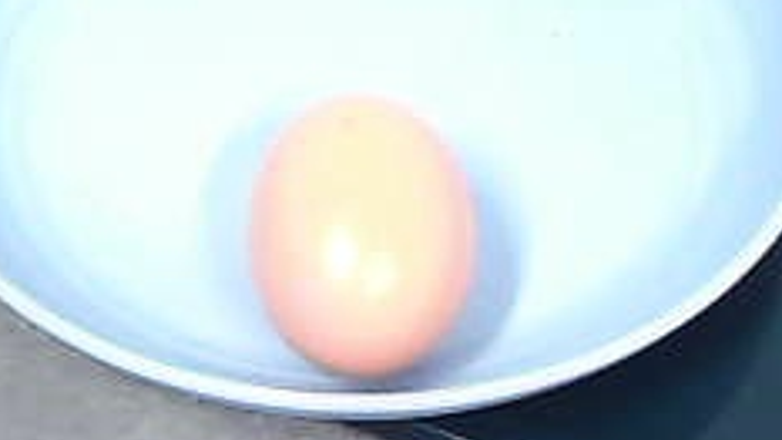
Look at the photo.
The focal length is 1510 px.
Q1. The pinkish-tan egg at (360,196) width?
A1. 4.1 centimeters

Q2. i need the depth for the pinkish-tan egg at (360,196)
A2. 27.5 centimeters

